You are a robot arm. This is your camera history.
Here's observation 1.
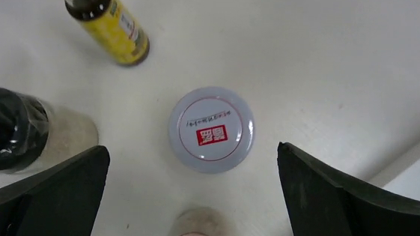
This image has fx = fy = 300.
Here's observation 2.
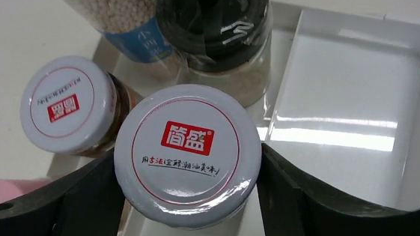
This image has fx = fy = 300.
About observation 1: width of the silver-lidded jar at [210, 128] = 6.0 cm
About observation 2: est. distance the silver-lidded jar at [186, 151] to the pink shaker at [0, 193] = 11.6 cm
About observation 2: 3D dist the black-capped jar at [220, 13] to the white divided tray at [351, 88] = 14.3 cm
